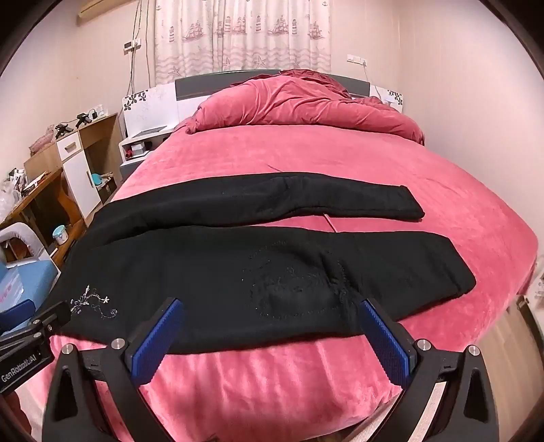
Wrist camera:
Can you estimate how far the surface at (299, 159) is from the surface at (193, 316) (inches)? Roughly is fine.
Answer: 22 inches
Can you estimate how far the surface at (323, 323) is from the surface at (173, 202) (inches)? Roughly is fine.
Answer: 13 inches
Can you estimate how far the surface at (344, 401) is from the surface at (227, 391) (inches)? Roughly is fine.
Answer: 5 inches
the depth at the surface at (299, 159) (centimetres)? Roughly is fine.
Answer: 64 centimetres
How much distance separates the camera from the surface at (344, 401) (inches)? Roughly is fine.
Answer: 7 inches
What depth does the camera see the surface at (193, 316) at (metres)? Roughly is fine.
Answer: 0.25 metres
